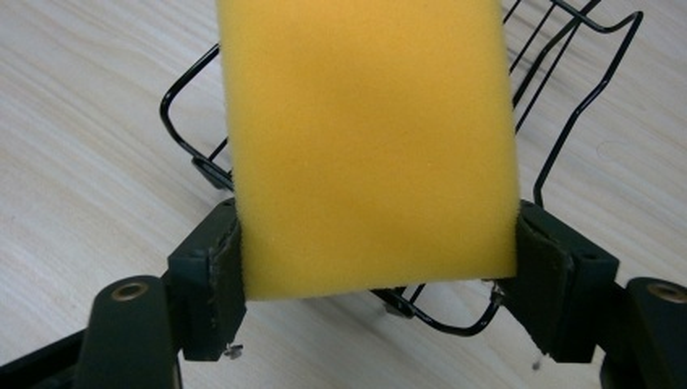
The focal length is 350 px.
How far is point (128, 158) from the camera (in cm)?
18.7
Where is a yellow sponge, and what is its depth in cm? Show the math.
Location: (373, 143)
Endpoints: (232, 151), (511, 124)
Apparent size = sqrt((511 - 232)^2 + (151 - 124)^2) = 280 px
Physical size ≈ 6.7 cm
Distance from the camera = focal length * physical size / apparent size = 350 * 6.7 / 280 = 8.4 cm
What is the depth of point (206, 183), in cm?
18.6
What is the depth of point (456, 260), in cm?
8.3
